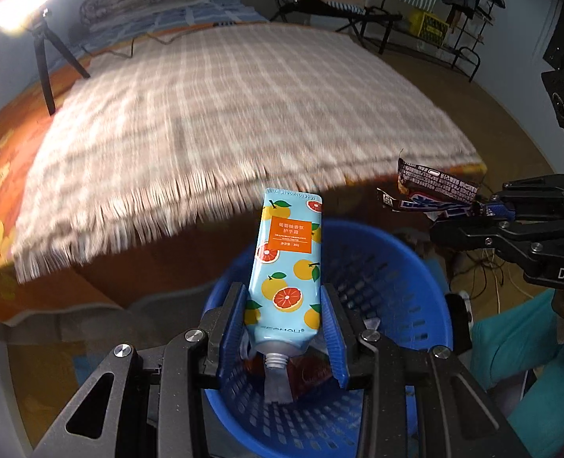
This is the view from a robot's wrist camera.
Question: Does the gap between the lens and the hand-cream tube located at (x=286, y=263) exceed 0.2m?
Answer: no

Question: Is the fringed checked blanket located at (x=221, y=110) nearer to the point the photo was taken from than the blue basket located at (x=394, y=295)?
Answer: yes

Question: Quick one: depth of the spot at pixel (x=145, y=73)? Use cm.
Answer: approximately 28cm

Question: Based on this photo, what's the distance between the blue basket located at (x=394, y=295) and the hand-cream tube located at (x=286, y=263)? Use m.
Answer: approximately 0.22m

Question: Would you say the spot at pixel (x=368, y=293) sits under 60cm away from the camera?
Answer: yes

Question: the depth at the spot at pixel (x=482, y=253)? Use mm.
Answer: approximately 571mm

